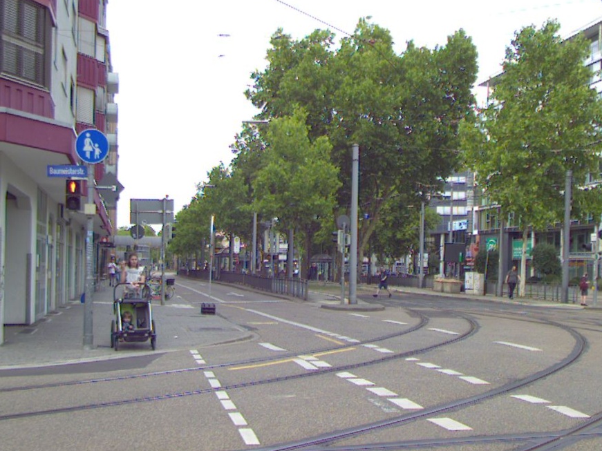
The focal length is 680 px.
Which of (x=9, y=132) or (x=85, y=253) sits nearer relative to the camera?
(x=9, y=132)

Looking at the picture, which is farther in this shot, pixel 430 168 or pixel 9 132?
pixel 430 168

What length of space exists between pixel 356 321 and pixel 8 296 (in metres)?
8.72

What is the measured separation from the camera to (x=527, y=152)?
40079 mm

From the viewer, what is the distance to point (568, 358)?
11.7 m

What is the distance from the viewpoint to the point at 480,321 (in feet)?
61.9

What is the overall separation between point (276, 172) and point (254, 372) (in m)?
25.8

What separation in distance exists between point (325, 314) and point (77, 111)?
14.8 metres

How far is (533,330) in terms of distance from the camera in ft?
53.7

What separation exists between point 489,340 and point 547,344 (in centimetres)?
110

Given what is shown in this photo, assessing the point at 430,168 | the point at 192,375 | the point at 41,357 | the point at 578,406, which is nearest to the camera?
the point at 578,406

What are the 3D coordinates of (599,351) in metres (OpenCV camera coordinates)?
(5.44, 2.24, 12.58)

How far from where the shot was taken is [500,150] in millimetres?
36465

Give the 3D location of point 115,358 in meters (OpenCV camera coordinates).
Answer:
(-2.93, 2.01, 10.45)

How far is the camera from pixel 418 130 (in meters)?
53.8

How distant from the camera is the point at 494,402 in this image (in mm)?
7676

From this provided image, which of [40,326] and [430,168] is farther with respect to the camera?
[430,168]

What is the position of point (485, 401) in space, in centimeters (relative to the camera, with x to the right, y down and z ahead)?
(209, 193, 773)

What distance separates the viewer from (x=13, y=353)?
1086 centimetres

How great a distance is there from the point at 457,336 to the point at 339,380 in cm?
655

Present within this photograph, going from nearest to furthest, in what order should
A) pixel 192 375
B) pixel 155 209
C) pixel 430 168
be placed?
pixel 192 375 → pixel 155 209 → pixel 430 168

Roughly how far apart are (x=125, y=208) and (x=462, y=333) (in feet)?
54.1

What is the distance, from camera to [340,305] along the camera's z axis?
82.6 feet
